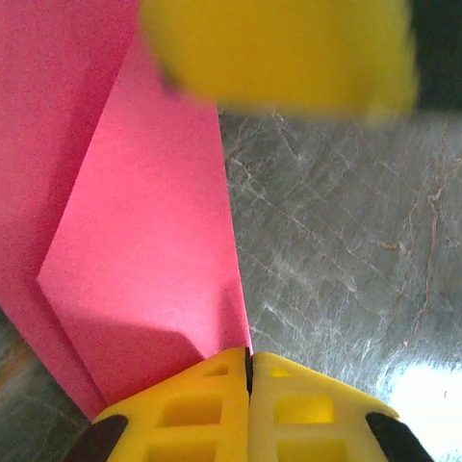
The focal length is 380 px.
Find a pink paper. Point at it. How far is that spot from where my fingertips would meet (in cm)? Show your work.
Where the fingertips would meet: at (257, 372), depth ~ 9.4 cm
Pink paper: at (140, 274), depth ~ 8.1 cm
Ahead = object depth - fingertip depth = 8.1 - 9.4 = -1.3 cm
Right of the fingertips ~ -2.5 cm
Down from the fingertips ~ -2.6 cm
Total distance = sqrt(ahead**2 + right**2 + down**2) = sqrt((-1.3)**2 + (-2.5)**2 + (-2.6)**2) = 3.8 cm
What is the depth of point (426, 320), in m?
0.15
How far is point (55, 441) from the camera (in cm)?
7.1
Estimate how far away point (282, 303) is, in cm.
10.9
